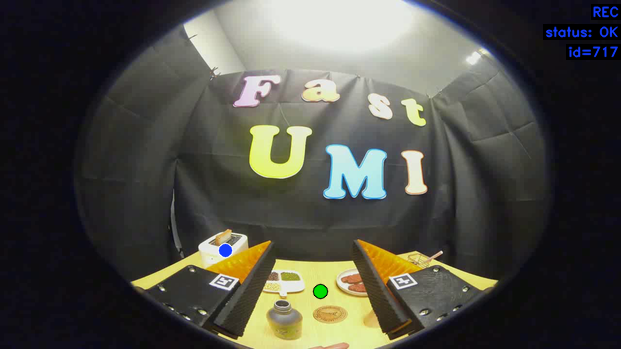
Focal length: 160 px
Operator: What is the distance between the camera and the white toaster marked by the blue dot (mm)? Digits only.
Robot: 358
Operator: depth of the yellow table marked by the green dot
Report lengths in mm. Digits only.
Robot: 379
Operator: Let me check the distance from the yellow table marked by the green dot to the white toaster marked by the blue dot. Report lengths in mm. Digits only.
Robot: 320
